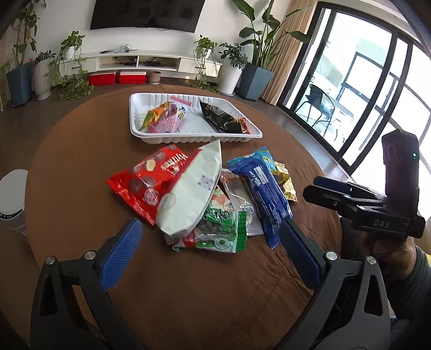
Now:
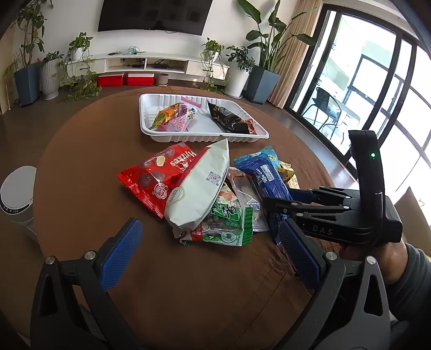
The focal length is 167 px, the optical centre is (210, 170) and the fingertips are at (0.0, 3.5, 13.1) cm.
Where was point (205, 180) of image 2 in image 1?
[197, 185]
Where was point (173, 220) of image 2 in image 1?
[164, 229]
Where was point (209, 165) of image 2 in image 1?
[201, 169]
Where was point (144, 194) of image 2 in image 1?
[135, 200]
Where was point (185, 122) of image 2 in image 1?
[176, 122]
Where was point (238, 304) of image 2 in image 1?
[234, 310]
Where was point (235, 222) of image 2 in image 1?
[229, 227]
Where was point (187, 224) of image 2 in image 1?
[179, 233]
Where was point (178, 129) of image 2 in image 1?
[168, 129]
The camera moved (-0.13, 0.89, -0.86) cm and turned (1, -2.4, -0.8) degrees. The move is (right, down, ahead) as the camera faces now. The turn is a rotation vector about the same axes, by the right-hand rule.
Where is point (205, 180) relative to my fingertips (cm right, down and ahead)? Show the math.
Same point in image 1: (197, 185)
Lens distortion: small
Corrected for the turn = (197, 185) rotated by (-1, 2.4, 0.8) degrees = (204, 188)
Shift in y = 188 − 180 = 8 px, too small to triangulate
Depth by eye ≈ 20.3 cm
Right of the camera = (x − centre x) × depth / focal length = (205 − 210) × 20.3 / 167 = -0.6 cm
Down from the camera = (y − centre y) × depth / focal length = (180 − 170) × 20.3 / 167 = 1.2 cm
From the fingertips = (right, down, depth) − fingertips = (-0.6, 1.2, 20.3) − (0.0, 3.5, 13.1) = (-0.6, -2.3, 7.2) cm
Is that point where the fingertips would close? no
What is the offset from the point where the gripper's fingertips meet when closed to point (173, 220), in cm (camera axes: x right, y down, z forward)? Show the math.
Same point in image 1: (164, 229)
Lens distortion: too large to triangulate
Depth by eye ≈ 16.1 cm
Right of the camera ≈ -3.8 cm
Down from the camera ≈ 5.1 cm
From the fingertips = (right, down, depth) − fingertips = (-3.8, 5.1, 16.1) − (0.0, 3.5, 13.1) = (-3.8, 1.6, 3.0) cm
Is that point where the fingertips would close? no
